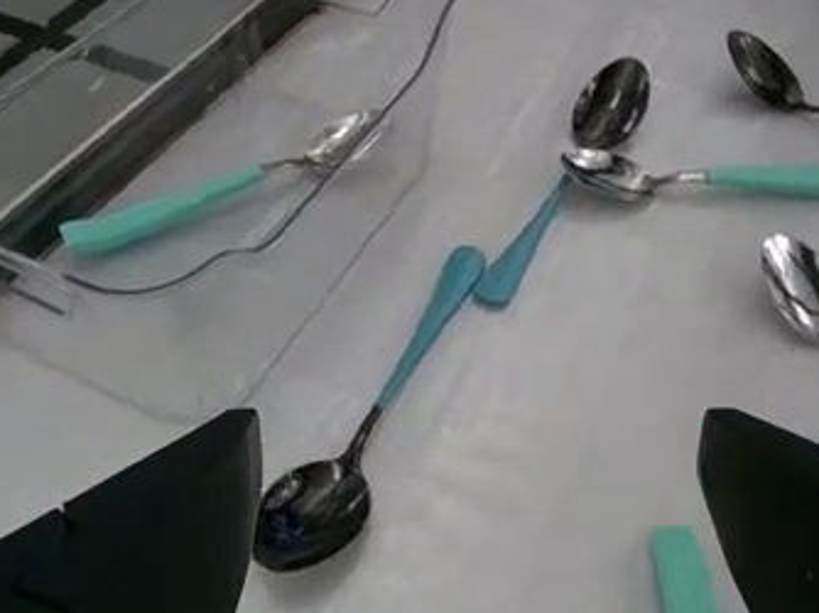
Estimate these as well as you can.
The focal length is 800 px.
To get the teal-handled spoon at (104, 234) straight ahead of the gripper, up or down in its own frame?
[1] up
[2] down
[2]
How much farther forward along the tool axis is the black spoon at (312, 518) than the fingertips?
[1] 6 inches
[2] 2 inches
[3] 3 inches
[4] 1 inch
[1]
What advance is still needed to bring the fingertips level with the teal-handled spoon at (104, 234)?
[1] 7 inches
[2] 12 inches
[2]
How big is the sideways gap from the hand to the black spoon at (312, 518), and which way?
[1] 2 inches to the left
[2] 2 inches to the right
[1]
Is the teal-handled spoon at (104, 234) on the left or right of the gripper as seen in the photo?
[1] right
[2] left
[2]
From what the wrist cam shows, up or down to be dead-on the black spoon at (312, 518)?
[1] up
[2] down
[2]
